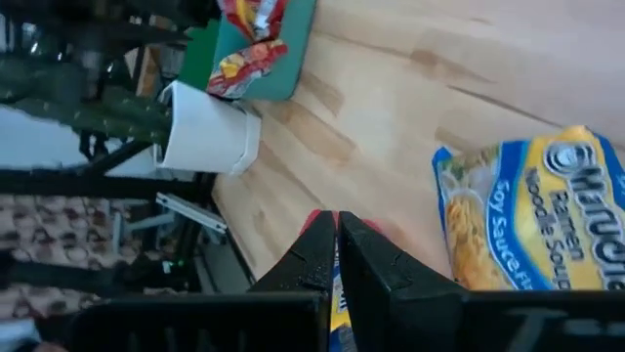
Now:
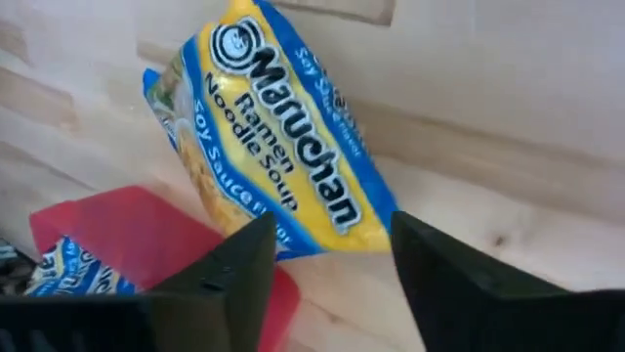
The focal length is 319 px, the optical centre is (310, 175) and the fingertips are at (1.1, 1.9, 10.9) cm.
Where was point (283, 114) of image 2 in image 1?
[593, 216]
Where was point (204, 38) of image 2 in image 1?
[539, 144]
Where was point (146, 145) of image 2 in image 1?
[403, 198]
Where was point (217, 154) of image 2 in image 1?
[503, 223]
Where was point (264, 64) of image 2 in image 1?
[586, 176]
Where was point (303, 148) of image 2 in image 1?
[604, 246]
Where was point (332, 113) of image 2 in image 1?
out of view
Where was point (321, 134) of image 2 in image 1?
out of view
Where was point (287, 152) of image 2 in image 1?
[582, 244]
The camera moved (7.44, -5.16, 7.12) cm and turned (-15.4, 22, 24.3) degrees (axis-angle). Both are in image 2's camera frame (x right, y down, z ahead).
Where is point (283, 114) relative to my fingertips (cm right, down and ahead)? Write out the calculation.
In image 1: (593, 216)
Lens distortion: small
With the camera's turn undone = (593, 216) rotated by (15.4, -22, -24.3) degrees = (410, 54)
Parallax in x = 410 - 283 = 127 px
Pixels from centre = 410 - 310 = 100 px
Depth = (focal length · move right - pixels from centre · move ahead) / parallax = (319 · 7.44 - 100 · 7.12) / 127 = (2373.36 - 712) / 127 = 1661.36 / 127 = 13.1 cm
Right of the camera = (x - centre x) · depth / focal length = (283 - 310) · 13.1 / 319 = -1.1 cm
Down from the camera = (y - centre y) · depth / focal length = (114 - 175) · 13.1 / 319 = -2.5 cm
Offset = (right, down, depth) - fingertips = (-1.1, -2.5, 13.1) - (1.1, 1.9, 10.9) = (-2.2, -4.4, 2.2) cm
Is that point where the fingertips would close? no
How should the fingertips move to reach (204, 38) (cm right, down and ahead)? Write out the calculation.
In image 1: (539, 144)
Lens distortion: small
With the camera's turn undone = (539, 144) rotated by (15.4, -22, -24.3) degrees = (356, 4)
Parallax in x = 356 - 204 = 152 px
Pixels from centre = 356 - 310 = 46 px
Depth = (focal length · move right - pixels from centre · move ahead) / parallax = (319 · 7.44 - 46 · 7.12) / 152 = (2373.36 - 327.52) / 152 = 2045.84 / 152 = 13.5 cm
Right of the camera = (x - centre x) · depth / focal length = (204 - 310) · 13.5 / 319 = -4.5 cm
Down from the camera = (y - centre y) · depth / focal length = (38 - 175) · 13.5 / 319 = -5.8 cm
Offset = (right, down, depth) - fingertips = (-4.5, -5.8, 13.5) - (1.1, 1.9, 10.9) = (-5.6, -7.7, 2.6) cm
Is that point where the fingertips would close? no
